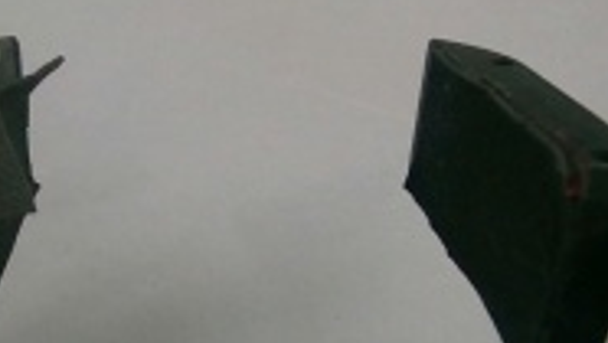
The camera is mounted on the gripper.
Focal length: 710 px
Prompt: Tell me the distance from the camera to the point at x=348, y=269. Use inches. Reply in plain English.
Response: 6.3 inches from the camera.

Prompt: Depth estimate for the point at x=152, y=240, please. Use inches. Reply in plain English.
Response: Approximately 6.0 inches.

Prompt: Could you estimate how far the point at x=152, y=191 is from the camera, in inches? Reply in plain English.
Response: Maybe 6.3 inches.

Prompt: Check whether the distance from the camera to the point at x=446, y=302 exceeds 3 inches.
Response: Yes

